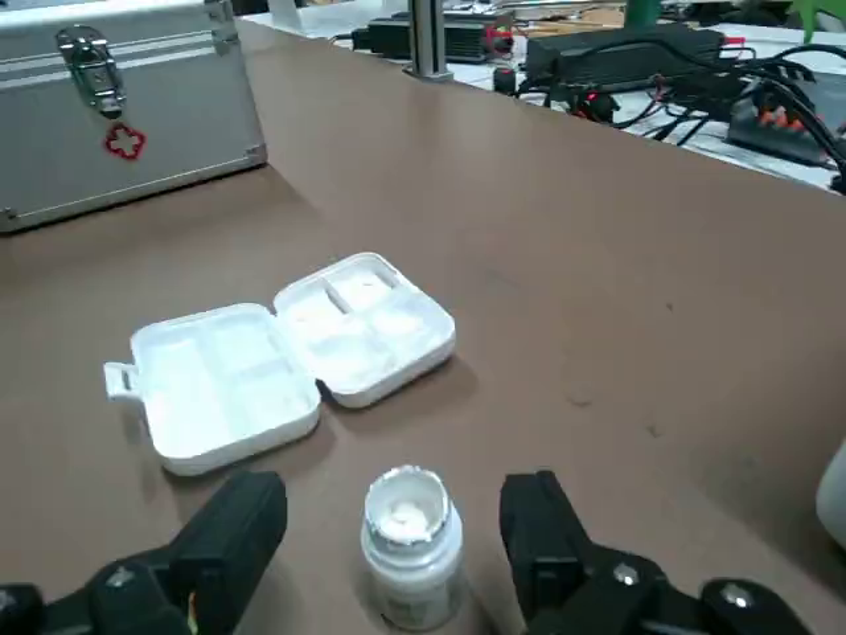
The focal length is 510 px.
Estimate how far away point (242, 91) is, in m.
0.480
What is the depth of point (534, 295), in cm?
32.7
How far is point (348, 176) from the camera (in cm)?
50.0
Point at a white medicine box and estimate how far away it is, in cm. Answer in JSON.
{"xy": [221, 377], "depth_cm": 26.2}
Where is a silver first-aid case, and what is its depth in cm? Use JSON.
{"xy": [127, 105], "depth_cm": 43.4}
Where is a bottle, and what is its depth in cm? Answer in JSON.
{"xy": [413, 521], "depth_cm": 15.7}
